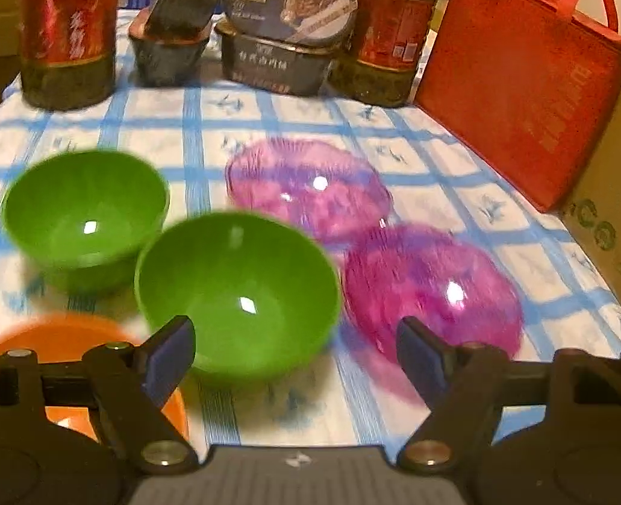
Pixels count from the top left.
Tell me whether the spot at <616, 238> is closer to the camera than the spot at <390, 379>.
nope
